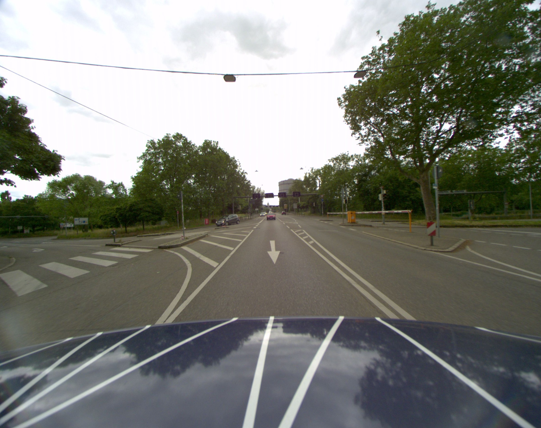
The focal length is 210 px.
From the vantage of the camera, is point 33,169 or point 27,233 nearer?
point 33,169

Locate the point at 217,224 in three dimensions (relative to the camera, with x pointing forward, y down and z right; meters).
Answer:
(29.32, 1.52, -7.47)

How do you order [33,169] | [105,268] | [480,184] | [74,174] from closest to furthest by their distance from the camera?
[105,268], [33,169], [480,184], [74,174]

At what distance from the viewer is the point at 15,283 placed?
622 centimetres

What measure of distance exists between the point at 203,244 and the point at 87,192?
62.8m

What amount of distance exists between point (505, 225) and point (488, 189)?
119ft

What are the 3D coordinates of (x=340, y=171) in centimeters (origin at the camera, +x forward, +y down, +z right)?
(4366, -893, 1499)

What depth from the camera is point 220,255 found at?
327 inches

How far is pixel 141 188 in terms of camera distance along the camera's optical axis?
2896cm

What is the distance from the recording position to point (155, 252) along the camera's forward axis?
32.8 ft

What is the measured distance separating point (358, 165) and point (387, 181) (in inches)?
435

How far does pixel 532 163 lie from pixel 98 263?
53.6 meters

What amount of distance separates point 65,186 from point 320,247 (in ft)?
201

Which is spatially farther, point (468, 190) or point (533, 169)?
point (468, 190)

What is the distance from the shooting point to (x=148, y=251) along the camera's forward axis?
1051 centimetres

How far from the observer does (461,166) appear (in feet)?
137

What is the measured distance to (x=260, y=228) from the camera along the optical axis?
20.6m

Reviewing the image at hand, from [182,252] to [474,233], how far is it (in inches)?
636

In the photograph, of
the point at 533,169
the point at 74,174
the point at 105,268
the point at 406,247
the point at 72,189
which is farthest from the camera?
the point at 74,174

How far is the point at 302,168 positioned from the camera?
94.3ft

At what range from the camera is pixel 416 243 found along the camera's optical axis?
8703 millimetres

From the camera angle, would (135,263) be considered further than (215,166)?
No

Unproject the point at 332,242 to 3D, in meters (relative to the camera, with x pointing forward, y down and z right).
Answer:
(10.46, 1.43, 3.16)
